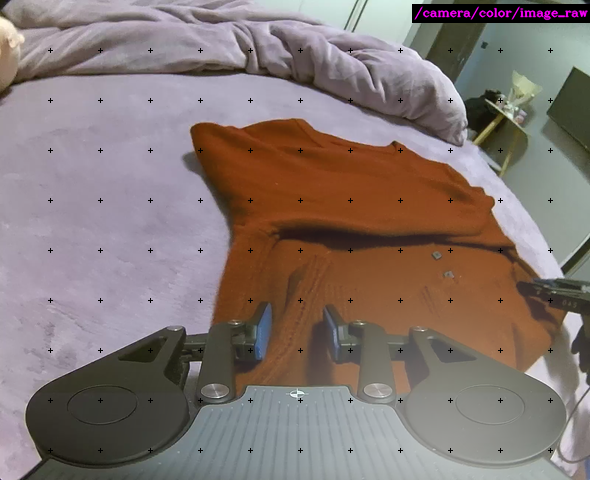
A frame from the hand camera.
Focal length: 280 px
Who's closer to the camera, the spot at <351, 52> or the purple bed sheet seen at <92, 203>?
the purple bed sheet seen at <92, 203>
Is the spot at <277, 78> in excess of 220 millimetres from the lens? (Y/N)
Y
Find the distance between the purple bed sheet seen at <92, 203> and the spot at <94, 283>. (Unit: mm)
82 millimetres
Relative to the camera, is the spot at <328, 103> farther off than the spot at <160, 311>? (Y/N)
Y
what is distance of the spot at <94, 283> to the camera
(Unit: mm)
141 millimetres
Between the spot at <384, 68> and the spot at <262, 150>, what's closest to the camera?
the spot at <262, 150>
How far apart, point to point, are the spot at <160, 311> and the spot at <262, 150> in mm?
182 millimetres
